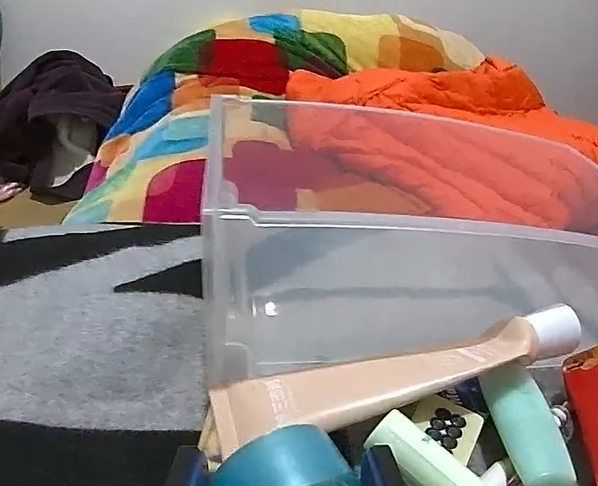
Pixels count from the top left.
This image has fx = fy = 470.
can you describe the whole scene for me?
a clear plastic bin holding a beige tube and other small items sits in front of a grey and black patterned cover. behind it there's a multicoloured blanket, a puffy orange item and a dark bundle of fabric against a pale wall.
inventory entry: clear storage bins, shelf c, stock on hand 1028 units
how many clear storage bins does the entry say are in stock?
the entry lists 1028 units in stock.
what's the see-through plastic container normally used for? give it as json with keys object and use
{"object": "clear plastic container", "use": "storing and organizing small items"}
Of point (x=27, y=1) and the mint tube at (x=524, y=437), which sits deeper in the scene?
point (x=27, y=1)
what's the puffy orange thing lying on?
a colourful patterned blanket
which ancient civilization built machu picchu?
the inca
